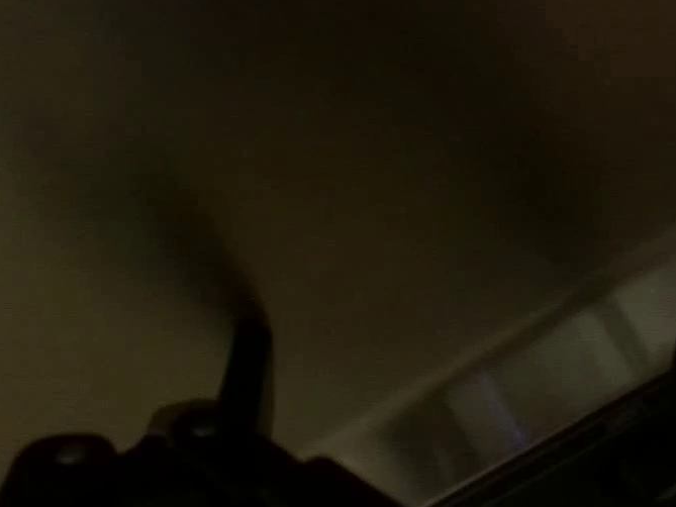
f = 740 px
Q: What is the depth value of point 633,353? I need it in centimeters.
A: 18.3cm
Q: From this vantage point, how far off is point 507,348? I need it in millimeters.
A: 189mm
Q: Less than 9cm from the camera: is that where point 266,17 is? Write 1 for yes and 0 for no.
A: 0
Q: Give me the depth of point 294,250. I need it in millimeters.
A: 150mm
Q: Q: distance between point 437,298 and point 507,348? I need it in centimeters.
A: 3.2cm
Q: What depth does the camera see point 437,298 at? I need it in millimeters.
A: 170mm
